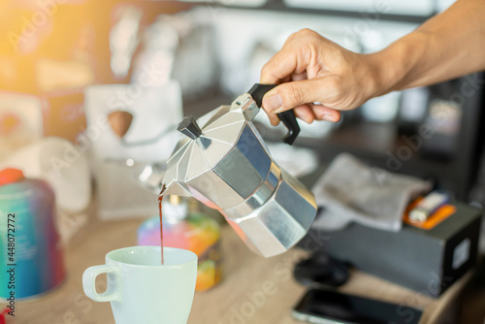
Input: Report the longest visible dimension of the coffee cup rim. Measure in m. Number only.
Output: 0.08
Input: Tell me how wide the stovetop espresso maker is. Measure in m. Number only.
Output: 0.15
Input: how far away is the pot lid seen at 206,142 from the orange item seen at 433,217
Measure in m. Number only.
Output: 0.38
Input: Depth to the orange item seen at 433,217, please. Measure in m. Number only.
Output: 0.95
